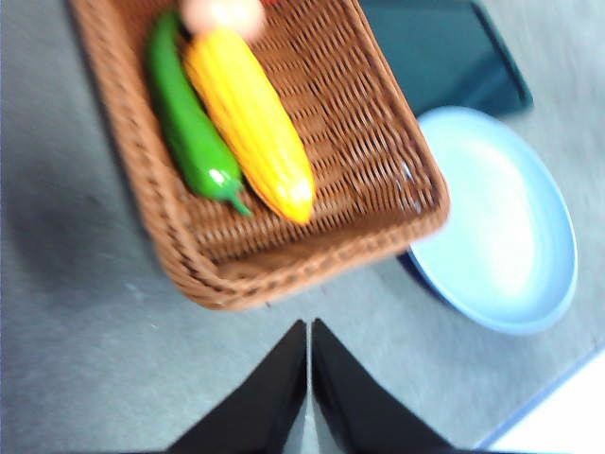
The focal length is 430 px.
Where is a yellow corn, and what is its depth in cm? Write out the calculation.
Location: (233, 87)
Edges: (203, 36), (309, 218)
Apparent size = √((309 − 203)² + (218 − 36)²) = 211 px
Actual size ≈ 13.8 cm
Depth = focal length × actual size ÷ apparent size = 430 × 13.8 ÷ 211 = 28.1 cm
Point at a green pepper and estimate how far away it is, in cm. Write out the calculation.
Location: (209, 165)
Edges: (162, 132), (205, 114)
Apparent size = √((205 − 162)² + (132 − 114)²) = 47 px
Actual size ≈ 2.9 cm
Depth = focal length × actual size ÷ apparent size = 430 × 2.9 ÷ 47 = 26.5 cm
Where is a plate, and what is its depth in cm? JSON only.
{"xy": [501, 260], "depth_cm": 39.3}
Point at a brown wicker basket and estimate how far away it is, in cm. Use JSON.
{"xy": [383, 198], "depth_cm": 32.7}
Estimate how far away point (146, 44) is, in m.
0.295
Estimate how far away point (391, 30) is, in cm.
44.0
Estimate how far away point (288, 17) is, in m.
0.372
